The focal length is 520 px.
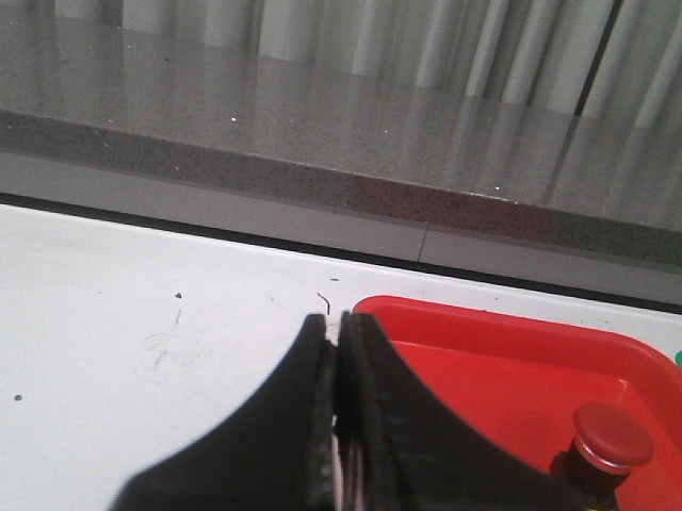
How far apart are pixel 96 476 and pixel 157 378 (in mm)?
79

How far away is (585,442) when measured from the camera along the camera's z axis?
0.863ft

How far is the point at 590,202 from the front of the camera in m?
0.563

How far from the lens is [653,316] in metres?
0.558

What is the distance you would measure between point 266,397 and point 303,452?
0.018 metres

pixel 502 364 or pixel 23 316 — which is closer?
pixel 23 316

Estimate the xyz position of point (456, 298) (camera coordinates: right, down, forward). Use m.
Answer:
(0.114, 0.066, 0.520)

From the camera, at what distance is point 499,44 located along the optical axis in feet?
3.713

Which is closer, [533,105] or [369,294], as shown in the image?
[369,294]

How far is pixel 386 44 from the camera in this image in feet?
3.724

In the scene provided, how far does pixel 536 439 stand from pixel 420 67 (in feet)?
3.013

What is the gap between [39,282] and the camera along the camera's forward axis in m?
0.428

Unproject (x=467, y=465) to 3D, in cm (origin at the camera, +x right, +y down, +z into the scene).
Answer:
(1.5, 2.9, 6.5)

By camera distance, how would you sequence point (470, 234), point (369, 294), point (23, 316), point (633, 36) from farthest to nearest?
point (633, 36)
point (470, 234)
point (369, 294)
point (23, 316)

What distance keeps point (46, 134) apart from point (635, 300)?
631mm

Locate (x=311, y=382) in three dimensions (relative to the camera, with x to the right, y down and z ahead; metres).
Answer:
(-0.005, 0.025, 0.088)

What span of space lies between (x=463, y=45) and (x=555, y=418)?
3.068ft

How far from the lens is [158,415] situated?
326 millimetres

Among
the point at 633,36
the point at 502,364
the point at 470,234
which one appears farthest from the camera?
the point at 633,36

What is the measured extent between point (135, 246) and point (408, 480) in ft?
1.605

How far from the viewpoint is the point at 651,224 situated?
534mm

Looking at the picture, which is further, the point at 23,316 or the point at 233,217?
the point at 233,217

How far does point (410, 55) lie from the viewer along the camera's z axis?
1137 millimetres
